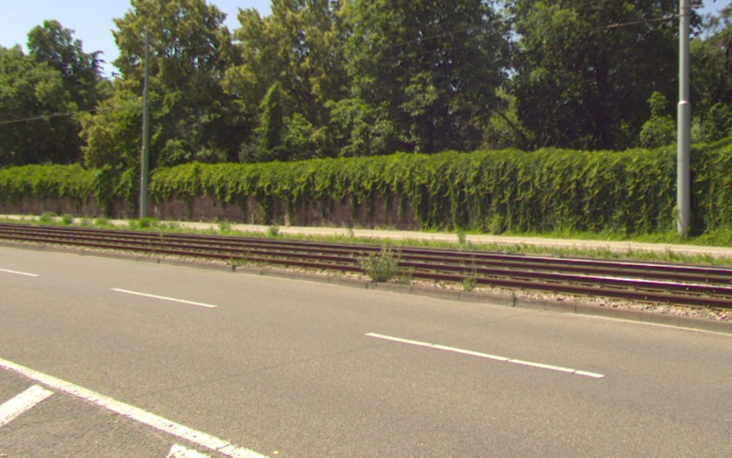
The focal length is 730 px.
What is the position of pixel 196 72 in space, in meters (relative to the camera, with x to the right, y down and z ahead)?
(-10.45, -9.48, 46.56)

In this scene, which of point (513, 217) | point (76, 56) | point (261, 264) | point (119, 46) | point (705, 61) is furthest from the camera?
point (76, 56)

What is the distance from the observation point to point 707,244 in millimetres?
19350

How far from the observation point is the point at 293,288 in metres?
12.8

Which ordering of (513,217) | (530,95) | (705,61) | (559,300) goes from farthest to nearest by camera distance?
(705,61) > (530,95) > (513,217) > (559,300)

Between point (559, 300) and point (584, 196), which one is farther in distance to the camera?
point (584, 196)

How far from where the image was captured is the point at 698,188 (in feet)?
66.1

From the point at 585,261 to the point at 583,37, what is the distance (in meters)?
15.3

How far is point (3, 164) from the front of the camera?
220ft

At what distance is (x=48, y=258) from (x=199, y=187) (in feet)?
63.1

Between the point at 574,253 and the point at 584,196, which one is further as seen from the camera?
the point at 584,196

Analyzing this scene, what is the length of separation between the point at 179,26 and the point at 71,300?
38831 mm

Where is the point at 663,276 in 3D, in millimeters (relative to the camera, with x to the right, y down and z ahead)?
(5624, 878, 13425)

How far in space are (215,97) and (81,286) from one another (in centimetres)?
3798

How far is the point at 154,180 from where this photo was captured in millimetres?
42498

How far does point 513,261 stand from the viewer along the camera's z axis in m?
17.7

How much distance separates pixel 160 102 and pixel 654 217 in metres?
33.0

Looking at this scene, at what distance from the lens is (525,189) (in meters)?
24.4

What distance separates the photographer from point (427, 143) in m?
32.8

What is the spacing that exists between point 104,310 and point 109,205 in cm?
3852

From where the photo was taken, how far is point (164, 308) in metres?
10.4

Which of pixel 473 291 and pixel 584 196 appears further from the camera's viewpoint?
pixel 584 196

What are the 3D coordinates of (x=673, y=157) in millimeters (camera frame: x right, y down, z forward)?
(9067, -2027, 20751)
